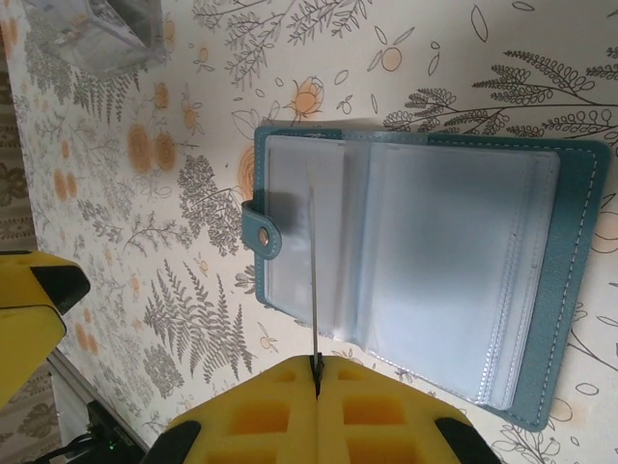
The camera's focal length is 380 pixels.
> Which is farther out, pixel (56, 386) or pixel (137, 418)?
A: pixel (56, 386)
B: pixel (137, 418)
A
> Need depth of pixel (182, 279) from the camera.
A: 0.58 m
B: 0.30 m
B
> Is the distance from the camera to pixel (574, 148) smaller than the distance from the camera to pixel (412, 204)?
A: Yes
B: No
A
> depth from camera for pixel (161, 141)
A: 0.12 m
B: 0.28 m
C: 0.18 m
B
